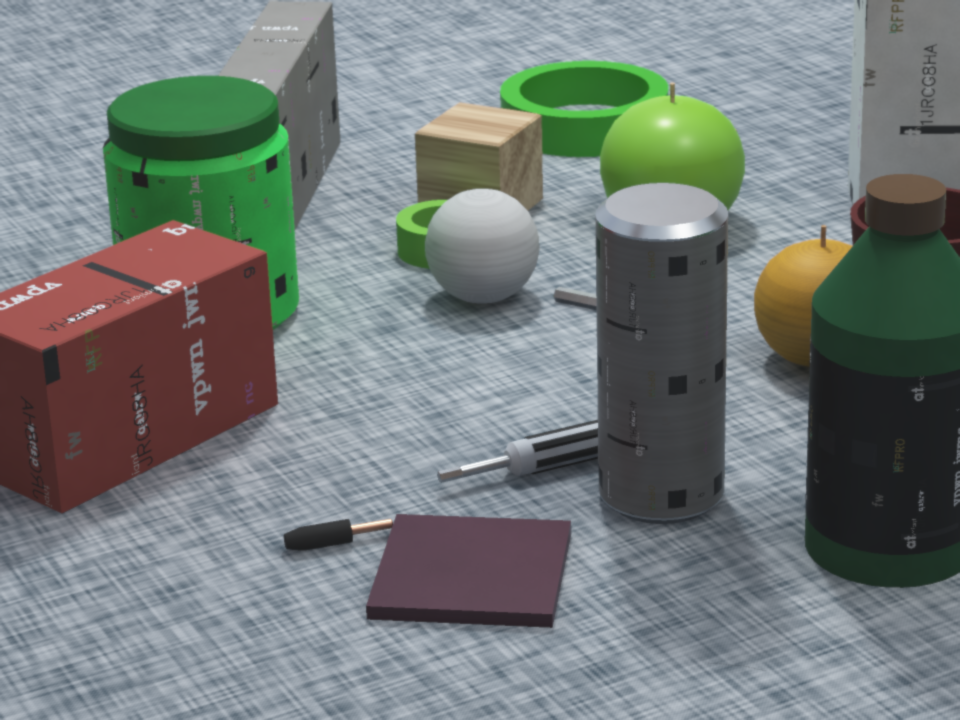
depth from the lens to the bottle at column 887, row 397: 932 millimetres.
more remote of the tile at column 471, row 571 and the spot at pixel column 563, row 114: The spot at pixel column 563, row 114.
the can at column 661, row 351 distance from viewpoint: 980 millimetres.
